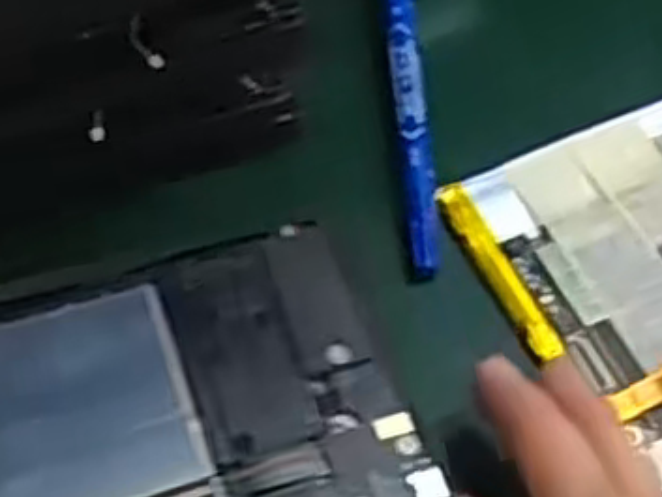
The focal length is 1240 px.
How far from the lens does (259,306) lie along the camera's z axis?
294mm

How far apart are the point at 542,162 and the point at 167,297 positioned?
0.387 feet

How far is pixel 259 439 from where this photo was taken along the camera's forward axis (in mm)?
278

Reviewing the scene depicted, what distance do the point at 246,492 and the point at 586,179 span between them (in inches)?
5.42

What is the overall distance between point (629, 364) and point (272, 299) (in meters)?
0.094

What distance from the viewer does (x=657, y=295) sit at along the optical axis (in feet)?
1.072

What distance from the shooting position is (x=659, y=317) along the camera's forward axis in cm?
32.3

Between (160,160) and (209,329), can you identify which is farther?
(160,160)

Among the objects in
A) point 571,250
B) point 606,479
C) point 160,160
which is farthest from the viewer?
point 160,160

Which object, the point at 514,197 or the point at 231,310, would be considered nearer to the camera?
the point at 231,310

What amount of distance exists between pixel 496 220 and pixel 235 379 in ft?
0.308

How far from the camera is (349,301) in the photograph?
11.64 inches

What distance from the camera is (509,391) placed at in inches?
11.22

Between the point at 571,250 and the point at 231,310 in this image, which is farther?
the point at 571,250

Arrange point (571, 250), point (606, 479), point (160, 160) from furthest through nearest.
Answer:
point (160, 160)
point (571, 250)
point (606, 479)

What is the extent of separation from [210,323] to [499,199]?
95 mm

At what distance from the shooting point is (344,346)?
28.9 centimetres

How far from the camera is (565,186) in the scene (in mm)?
345

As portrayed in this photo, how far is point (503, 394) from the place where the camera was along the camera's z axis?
284 millimetres

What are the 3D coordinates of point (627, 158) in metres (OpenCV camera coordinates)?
(0.084, -0.025, 0.351)

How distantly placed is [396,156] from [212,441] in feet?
0.348

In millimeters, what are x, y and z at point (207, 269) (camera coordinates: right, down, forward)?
(-30, 5, 300)

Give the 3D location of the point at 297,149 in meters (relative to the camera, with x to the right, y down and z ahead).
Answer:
(-0.010, -0.030, 0.376)
